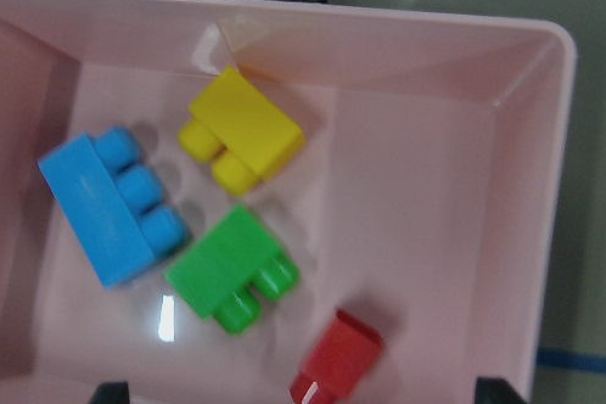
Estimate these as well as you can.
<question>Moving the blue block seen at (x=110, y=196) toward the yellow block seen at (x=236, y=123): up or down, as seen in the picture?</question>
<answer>Up</answer>
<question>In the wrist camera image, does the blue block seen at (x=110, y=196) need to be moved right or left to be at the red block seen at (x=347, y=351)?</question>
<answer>Right</answer>
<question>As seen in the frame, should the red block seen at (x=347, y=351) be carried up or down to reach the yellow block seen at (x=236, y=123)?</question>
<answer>Up</answer>
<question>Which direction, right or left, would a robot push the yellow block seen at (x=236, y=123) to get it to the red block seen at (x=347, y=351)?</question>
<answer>Right</answer>
